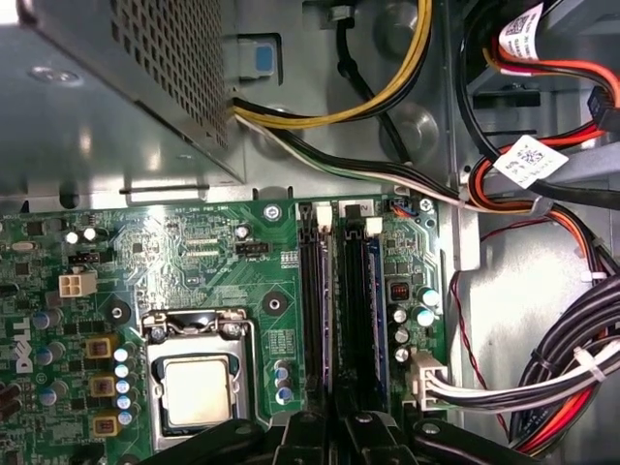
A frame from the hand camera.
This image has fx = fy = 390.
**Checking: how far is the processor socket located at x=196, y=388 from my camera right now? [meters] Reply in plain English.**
The image puts the processor socket located at x=196, y=388 at a depth of 0.178 metres.

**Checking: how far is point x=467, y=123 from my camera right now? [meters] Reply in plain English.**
Point x=467, y=123 appears at a camera distance of 0.127 metres.

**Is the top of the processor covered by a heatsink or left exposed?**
Left exposed

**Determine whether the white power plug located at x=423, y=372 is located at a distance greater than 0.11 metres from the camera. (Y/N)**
Y

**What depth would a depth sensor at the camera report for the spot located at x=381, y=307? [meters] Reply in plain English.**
From the lens, the spot located at x=381, y=307 is about 0.157 metres away.

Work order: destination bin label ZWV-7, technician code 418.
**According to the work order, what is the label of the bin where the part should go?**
ZWV-7

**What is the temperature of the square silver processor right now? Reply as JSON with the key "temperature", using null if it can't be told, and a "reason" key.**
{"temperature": null, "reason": "A photo can't show how hot or cold the processor is."}

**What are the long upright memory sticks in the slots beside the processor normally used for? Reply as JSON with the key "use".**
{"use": "holding data temporarily while the computer is running"}

